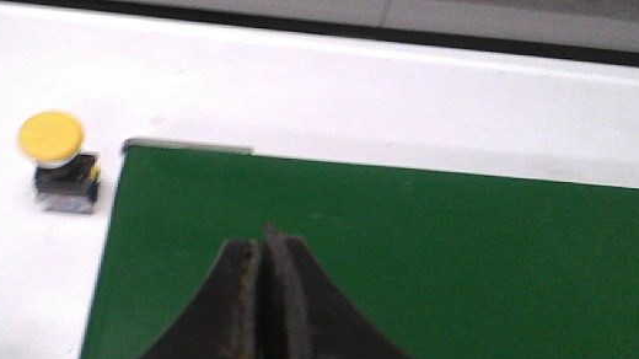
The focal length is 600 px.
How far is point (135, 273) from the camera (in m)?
0.319
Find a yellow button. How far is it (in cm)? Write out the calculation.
Position in the image: (52, 135)
Edges: (20, 136), (82, 136)
Size in pixels = 82 - 20 = 62 px
Actual size: about 3.6 cm
Depth = focal length * actual size / size in pixels = 600 * 3.6 / 62 = 34.8 cm
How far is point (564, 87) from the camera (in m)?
0.514
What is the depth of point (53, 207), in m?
0.407
